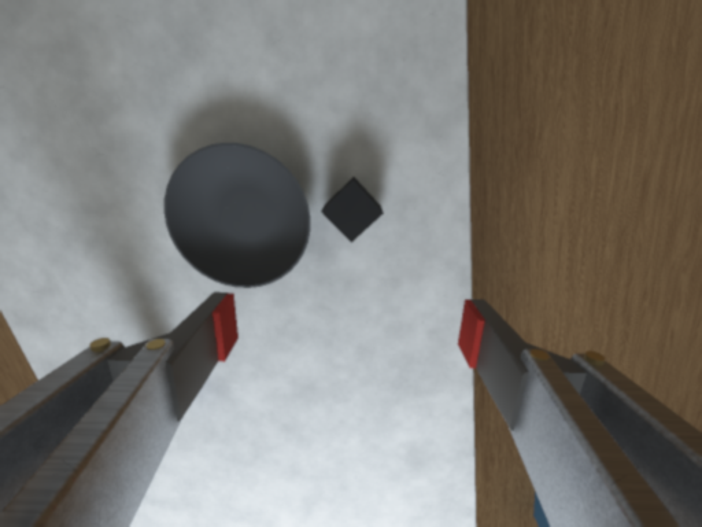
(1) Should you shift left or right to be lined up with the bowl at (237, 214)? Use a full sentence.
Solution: The bowl is positioned to the gripper's left.
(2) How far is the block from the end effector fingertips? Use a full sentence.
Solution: Measured at the fingertips, my distance to the block is 10.1in.
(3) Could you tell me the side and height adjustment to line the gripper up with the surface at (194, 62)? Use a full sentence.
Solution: The lateral and vertical move bringing the gripper in line with the surface at (194, 62) is 7.0in to the left and 5.8in up.
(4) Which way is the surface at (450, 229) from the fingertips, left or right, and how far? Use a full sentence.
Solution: Compared with the fingertips, the surface at (450, 229) sits off to the side by 5.0in to the right.
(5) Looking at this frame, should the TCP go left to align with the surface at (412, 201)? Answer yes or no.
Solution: no
